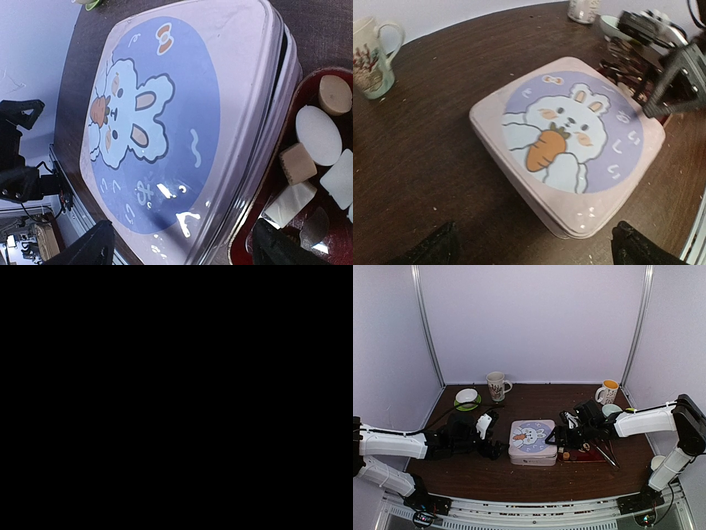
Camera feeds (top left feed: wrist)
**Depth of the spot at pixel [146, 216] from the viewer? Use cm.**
10.6 cm

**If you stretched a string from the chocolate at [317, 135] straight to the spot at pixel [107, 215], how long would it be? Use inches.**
6.9 in

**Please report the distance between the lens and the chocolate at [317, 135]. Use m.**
0.090 m

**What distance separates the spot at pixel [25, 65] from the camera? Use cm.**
44.9 cm

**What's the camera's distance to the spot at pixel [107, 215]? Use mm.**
149 mm

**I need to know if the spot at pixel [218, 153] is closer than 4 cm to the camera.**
no

